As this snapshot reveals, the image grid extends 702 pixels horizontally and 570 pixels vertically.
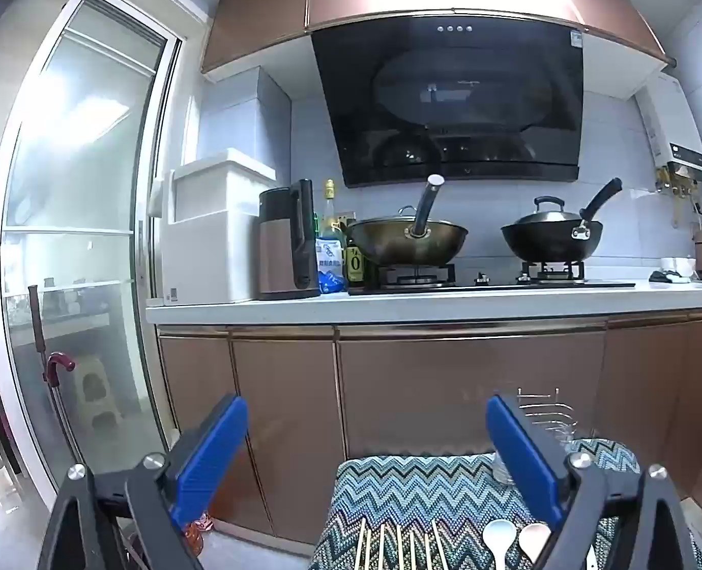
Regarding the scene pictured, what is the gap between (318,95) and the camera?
1.193 metres

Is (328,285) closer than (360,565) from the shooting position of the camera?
No

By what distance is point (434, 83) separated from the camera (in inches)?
29.95

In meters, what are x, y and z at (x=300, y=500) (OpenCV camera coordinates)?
(-0.141, 0.561, 0.674)

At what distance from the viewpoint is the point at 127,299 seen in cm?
86.0

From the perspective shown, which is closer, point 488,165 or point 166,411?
point 166,411

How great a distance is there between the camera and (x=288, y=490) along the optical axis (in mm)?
679

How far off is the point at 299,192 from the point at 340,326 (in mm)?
298

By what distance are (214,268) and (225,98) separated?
728 millimetres

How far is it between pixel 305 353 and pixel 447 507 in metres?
0.412

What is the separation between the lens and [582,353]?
1.620ft

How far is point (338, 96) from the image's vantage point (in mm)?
896

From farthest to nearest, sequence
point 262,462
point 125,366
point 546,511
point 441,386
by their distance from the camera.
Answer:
1. point 125,366
2. point 262,462
3. point 441,386
4. point 546,511

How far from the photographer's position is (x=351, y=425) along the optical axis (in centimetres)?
62.2

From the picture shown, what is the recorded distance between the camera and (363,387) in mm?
609

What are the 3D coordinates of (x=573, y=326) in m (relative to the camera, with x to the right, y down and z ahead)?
(0.434, 0.075, 0.497)

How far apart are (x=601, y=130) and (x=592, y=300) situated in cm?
102.7

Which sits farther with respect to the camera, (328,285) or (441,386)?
(328,285)

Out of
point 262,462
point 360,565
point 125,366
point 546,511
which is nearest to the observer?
point 546,511

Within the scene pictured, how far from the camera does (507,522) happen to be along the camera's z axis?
1.097 feet

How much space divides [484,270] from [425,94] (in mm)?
650

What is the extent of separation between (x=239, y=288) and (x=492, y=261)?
869 mm

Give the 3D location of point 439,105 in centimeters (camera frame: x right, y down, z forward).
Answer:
(24.7, -52.6, 77.3)
